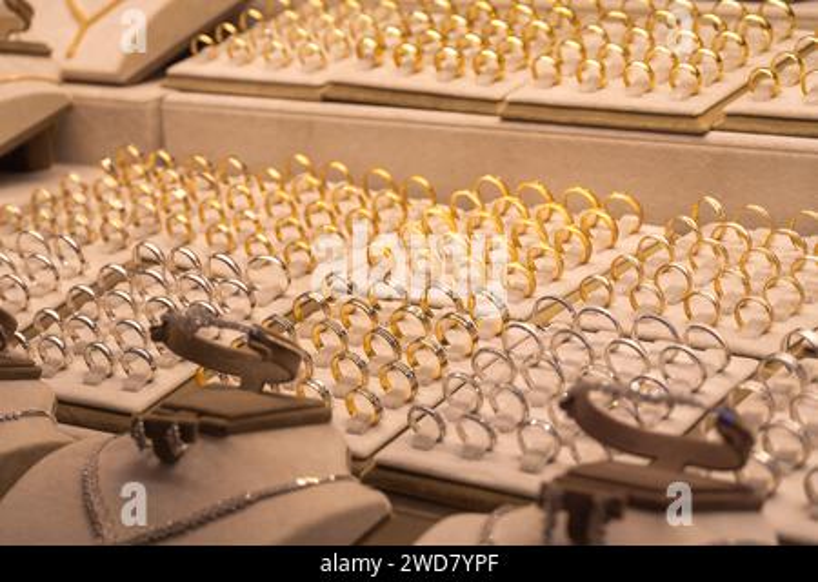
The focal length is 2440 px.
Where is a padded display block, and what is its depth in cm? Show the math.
Pixel: (617, 531)
Edges: (417, 542), (773, 531)
Span in pixels = √((773 - 417)² + (542 - 531)²) = 356 px
True span ≈ 12.1 cm
Distance = focal length · true span / span in pixels = 2440 · 12.1 / 356 = 82.9 cm
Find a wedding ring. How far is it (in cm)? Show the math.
Pixel: (673, 359)
Edges: (660, 351), (706, 381)
Span in pixels = √((706 - 660)² + (381 - 351)²) = 55 px
True span ≈ 2.2 cm
Distance = focal length · true span / span in pixels = 2440 · 2.2 / 55 = 97.6 cm
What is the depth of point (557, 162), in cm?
118.2
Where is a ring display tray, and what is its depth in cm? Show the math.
Pixel: (508, 455)
Edges: (373, 484), (751, 371)
Span in pixels = √((751 - 373)² + (484 - 371)²) = 395 px
True span ≈ 15.0 cm
Distance = focal length · true span / span in pixels = 2440 · 15.0 / 395 = 92.7 cm
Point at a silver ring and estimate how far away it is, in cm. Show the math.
Pixel: (789, 431)
Edges: (768, 422), (804, 462)
Span in pixels = √((804 - 768)² + (462 - 422)²) = 54 px
True span ≈ 2.0 cm
Distance = focal length · true span / span in pixels = 2440 · 2.0 / 54 = 90.4 cm
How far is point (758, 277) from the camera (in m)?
1.063
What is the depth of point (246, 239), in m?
1.168
